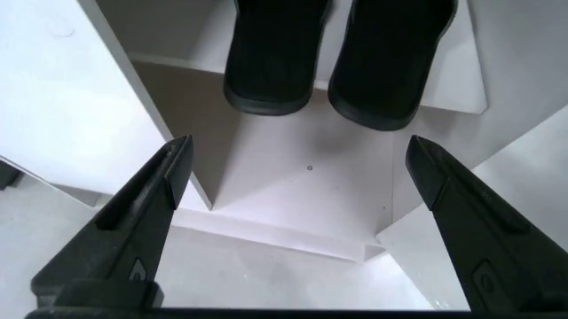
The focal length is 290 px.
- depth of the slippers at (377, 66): 0.22 m
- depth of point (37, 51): 0.15 m
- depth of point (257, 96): 0.20 m
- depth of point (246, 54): 0.21 m
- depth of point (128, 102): 0.18 m
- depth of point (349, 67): 0.22 m
